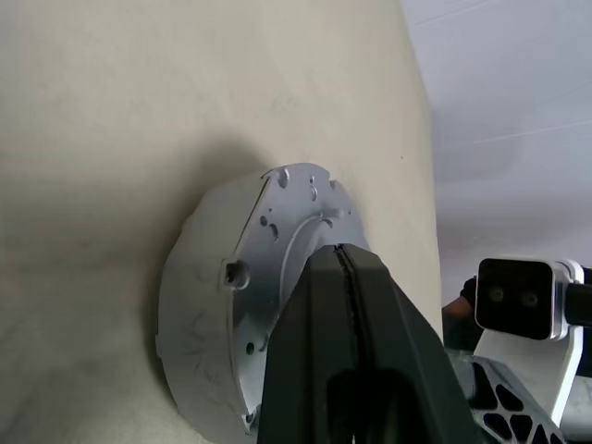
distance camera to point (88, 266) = 0.081 m
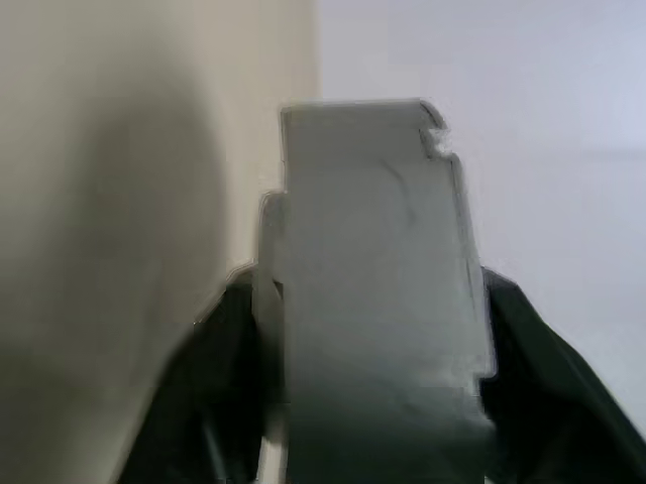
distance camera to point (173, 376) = 0.061 m
